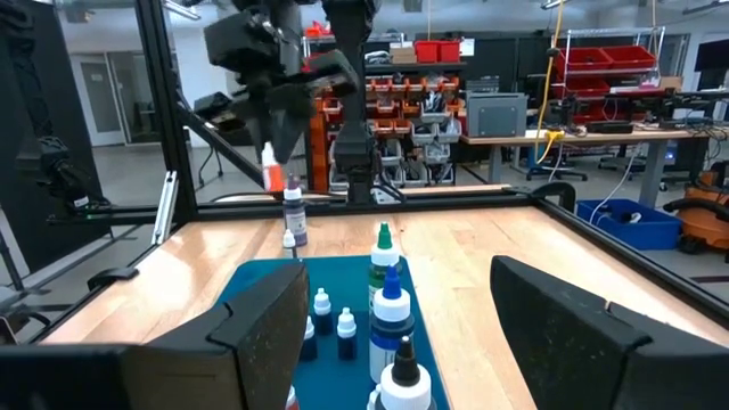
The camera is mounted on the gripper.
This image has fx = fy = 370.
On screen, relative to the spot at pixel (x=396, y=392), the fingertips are higher.
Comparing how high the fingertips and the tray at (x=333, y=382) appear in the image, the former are higher.
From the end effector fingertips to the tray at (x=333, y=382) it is 26.4 centimetres.
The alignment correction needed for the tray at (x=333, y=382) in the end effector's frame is 4.0 centimetres left and 20.8 centimetres down.
